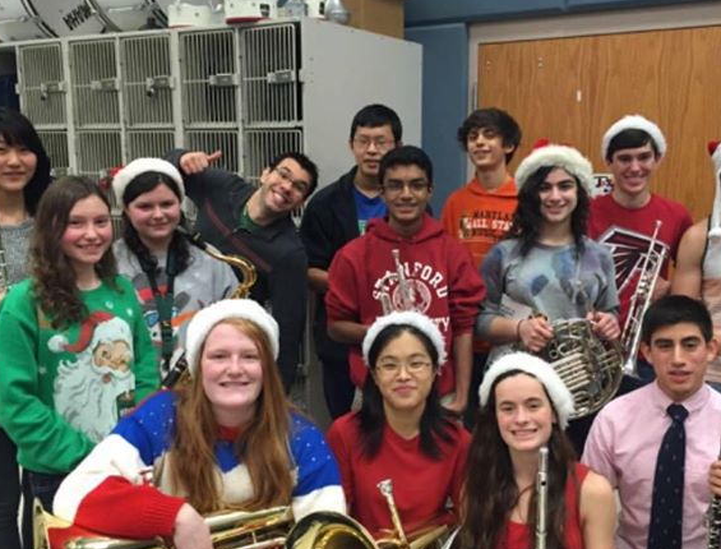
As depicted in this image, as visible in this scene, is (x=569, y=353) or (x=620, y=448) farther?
(x=569, y=353)

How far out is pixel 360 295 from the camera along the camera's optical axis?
2.54m

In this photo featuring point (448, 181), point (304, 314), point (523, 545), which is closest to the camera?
point (523, 545)

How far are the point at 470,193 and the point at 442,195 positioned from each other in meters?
1.48

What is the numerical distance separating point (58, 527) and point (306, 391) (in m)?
1.90

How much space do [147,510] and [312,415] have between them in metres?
1.92

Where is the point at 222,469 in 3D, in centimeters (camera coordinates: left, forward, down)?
(31, 178, 44)

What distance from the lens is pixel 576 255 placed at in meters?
2.38

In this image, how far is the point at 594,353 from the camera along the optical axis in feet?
7.58

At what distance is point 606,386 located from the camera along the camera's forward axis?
234cm

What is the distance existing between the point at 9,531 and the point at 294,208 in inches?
53.7

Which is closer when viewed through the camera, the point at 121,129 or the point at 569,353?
the point at 569,353

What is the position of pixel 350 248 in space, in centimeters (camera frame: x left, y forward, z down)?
(3, 256, -8)

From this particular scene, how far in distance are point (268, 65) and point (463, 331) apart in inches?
61.5

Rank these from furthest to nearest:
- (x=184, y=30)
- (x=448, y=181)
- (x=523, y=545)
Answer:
(x=448, y=181)
(x=184, y=30)
(x=523, y=545)

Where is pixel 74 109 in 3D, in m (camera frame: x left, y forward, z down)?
(1.42, 3.99, -0.82)

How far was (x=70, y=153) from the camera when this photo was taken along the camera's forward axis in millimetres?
4034

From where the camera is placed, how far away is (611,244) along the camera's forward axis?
2.58 meters

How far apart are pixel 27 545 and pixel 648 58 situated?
3.29 m

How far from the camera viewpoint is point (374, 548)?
160 centimetres

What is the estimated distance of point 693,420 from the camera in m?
1.89

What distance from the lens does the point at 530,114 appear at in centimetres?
409
